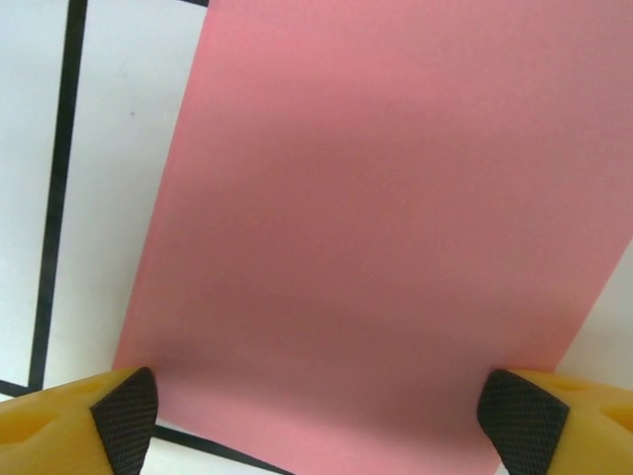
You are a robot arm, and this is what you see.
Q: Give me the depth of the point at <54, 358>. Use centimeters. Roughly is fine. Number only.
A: 10
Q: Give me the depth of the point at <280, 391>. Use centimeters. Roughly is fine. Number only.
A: 9
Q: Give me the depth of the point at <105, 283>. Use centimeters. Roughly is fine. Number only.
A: 9
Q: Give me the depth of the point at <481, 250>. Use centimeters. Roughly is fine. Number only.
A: 8
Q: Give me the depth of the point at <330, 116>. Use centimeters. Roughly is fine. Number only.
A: 8
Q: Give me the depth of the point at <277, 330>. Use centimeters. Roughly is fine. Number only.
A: 9
